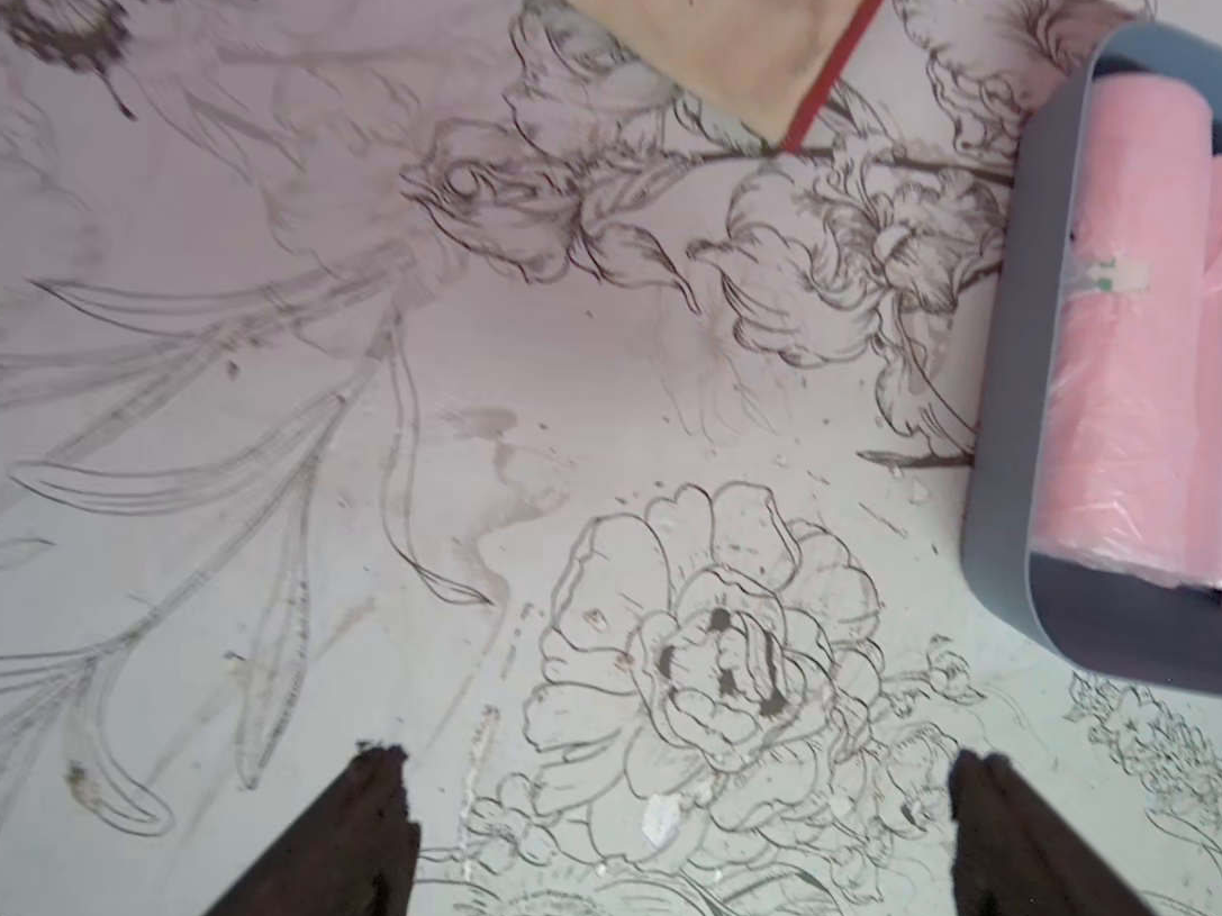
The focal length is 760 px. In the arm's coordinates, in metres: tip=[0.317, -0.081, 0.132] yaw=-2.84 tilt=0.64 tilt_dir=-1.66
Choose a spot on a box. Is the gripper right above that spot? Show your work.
Box: pixel (1001, 469)
Going straight down, the gripper lands at: (572, 610)
Error right in the picture: about 0.124 m
Error up in the picture: about 0.037 m
Picture right, in the arm's axes = (cos(yaw), sin(yaw)) = (cos(-2.84), sin(-2.84)) = (-0.955, -0.297)
Picture up, in the arm's axes = (-sin(yaw), cos(yaw)) = (0.297, -0.955)
Move = error right * picture right + error up * picture up = 0.124 * (-0.955, -0.297) + 0.037 * (0.297, -0.955) = (-0.107, -0.072) m
Goal = tip + move = (0.317, -0.081) + (-0.107, -0.072) = (0.210, -0.153) m
Distance to move = sqrt((-0.107)^2 + (-0.072)^2) = 0.129 m
Lined up (within 0.02 m)? 0.129 >= 0.02, so no
